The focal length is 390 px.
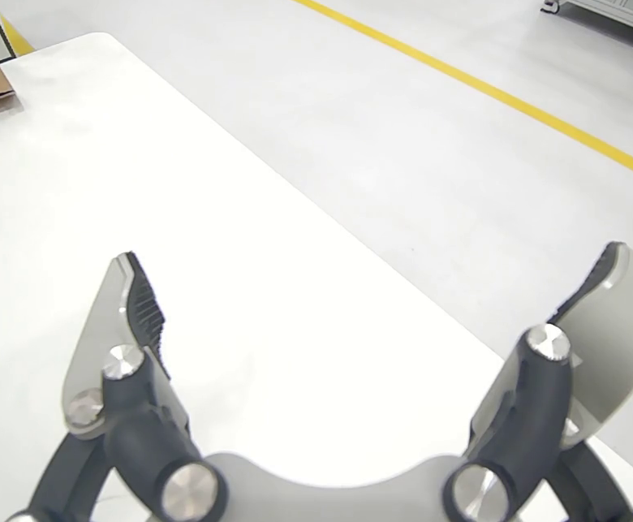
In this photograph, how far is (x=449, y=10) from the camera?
2169 mm

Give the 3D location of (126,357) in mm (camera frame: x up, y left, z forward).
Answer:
(-20, 41, 86)

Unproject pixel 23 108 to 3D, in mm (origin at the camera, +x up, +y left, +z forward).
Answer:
(208, 402, 527)

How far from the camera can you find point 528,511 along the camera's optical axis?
10.91 inches

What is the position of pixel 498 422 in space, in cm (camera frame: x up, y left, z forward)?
(-3.0, -3.3, 7.1)

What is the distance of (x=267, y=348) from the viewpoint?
1.158 feet

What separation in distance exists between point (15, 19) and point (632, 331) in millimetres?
2651

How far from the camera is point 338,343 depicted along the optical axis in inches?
13.92

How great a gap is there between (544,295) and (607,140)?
958 millimetres

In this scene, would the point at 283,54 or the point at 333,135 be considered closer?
the point at 333,135

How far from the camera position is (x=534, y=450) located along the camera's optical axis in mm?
65

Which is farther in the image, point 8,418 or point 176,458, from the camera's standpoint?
point 8,418

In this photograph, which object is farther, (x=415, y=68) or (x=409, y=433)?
(x=415, y=68)

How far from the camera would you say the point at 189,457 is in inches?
2.89

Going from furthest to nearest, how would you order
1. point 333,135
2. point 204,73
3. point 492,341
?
1. point 204,73
2. point 333,135
3. point 492,341

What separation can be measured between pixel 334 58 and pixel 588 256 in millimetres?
1389

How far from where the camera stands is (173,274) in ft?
1.294

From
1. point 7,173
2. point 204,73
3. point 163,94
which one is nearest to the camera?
point 7,173

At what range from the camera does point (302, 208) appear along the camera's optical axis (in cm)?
44.1

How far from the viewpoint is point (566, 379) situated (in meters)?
0.070

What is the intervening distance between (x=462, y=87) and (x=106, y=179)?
1.687 meters

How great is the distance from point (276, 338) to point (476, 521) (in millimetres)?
309

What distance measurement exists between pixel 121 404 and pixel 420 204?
4.161 ft
